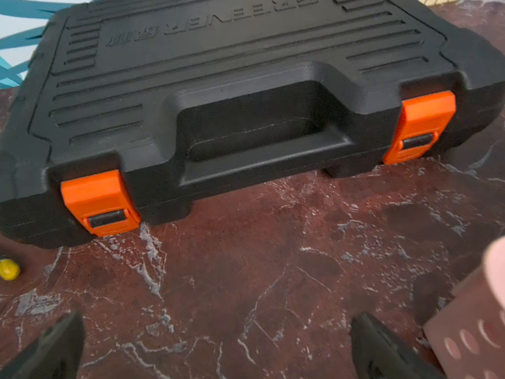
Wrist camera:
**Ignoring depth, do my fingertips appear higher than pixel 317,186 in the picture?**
No.

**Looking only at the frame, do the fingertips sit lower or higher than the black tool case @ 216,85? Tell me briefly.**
The fingertips are lower in the frame.

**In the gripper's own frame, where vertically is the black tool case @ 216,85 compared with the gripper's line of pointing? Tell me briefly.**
Offset is 4.6 centimetres up.

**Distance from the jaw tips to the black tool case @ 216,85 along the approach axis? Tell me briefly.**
Close to 14.2 centimetres.

